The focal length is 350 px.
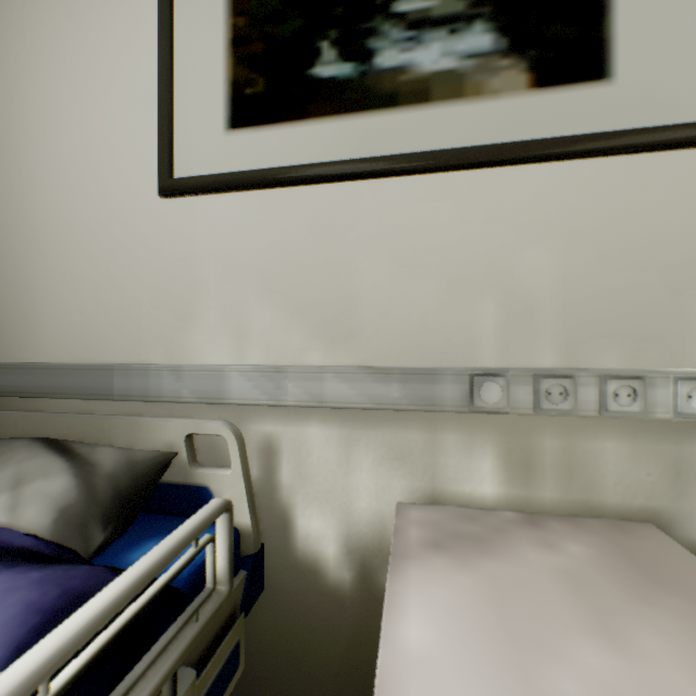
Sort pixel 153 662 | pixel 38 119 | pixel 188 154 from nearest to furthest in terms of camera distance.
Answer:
pixel 153 662 → pixel 188 154 → pixel 38 119

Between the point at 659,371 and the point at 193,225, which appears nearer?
the point at 659,371

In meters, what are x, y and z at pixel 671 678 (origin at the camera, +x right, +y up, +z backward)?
(0.35, -0.35, -0.37)

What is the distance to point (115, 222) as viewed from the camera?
1001 millimetres

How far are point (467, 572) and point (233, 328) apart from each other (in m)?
0.74

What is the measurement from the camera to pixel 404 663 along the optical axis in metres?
0.39

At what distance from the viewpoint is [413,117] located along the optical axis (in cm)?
83

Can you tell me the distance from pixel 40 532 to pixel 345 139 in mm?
1036

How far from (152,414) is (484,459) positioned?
0.88m

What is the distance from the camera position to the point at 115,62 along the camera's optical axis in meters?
1.00

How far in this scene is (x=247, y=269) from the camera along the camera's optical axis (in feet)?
3.02

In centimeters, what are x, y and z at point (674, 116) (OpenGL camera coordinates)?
(68, 48, -72)

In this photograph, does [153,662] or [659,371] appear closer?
[153,662]

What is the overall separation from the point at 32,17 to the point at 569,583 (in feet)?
6.40

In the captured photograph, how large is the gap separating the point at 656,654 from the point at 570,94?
3.23ft

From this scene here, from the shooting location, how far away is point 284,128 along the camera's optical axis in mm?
890

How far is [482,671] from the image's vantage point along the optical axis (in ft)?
1.25

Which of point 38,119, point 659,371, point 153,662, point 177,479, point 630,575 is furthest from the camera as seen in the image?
point 38,119

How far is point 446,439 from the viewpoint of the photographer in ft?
2.70

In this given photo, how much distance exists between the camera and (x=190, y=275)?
3.13 ft

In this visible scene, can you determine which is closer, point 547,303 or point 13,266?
point 547,303

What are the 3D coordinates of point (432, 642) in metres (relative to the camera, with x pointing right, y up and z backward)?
(0.10, -0.35, -0.42)

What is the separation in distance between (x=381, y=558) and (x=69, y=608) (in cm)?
62
